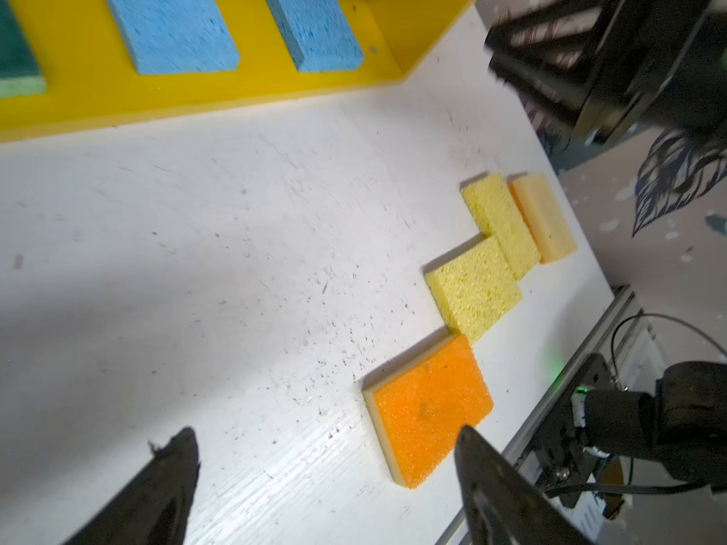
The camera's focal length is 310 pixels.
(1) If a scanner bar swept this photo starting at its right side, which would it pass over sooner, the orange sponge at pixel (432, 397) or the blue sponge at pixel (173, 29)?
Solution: the orange sponge
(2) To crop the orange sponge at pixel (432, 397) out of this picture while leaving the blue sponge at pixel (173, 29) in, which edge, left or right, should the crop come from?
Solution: right
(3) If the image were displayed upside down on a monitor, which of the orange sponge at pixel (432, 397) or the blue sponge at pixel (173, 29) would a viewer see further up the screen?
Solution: the orange sponge
